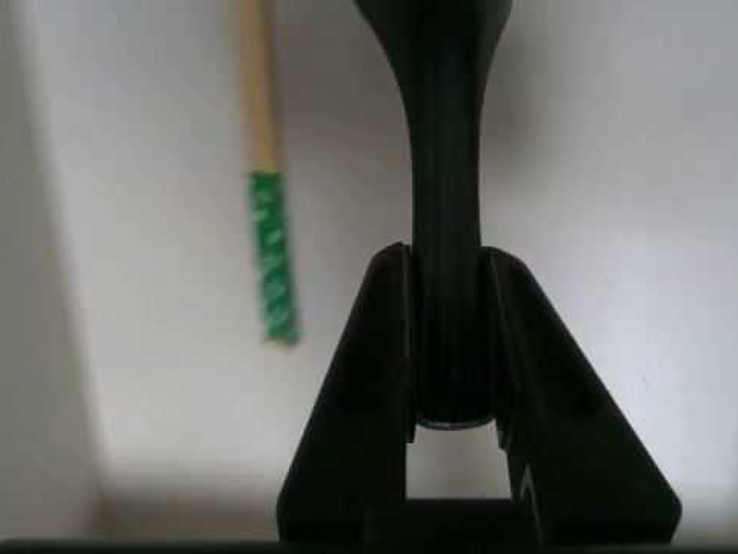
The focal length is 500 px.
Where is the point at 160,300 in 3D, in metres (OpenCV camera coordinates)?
(-0.097, 0.011, 0.242)

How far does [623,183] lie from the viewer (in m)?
0.20

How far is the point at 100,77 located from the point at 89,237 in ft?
0.23

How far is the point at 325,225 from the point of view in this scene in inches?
8.77

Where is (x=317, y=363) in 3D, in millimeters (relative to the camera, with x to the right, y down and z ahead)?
(-24, 41, 242)

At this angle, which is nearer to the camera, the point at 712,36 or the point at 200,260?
the point at 712,36

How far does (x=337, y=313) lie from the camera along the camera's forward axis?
233 millimetres

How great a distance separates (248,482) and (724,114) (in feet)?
0.91

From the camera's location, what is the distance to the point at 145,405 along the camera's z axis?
0.841 feet

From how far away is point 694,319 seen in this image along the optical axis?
20.6 centimetres

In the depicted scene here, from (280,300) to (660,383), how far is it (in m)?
0.18

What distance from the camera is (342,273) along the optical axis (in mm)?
227

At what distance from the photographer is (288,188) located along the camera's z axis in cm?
22.0

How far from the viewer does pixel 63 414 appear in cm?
24.1

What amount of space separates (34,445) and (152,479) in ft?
0.20

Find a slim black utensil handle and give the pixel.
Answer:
(443,108)

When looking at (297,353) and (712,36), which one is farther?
(297,353)
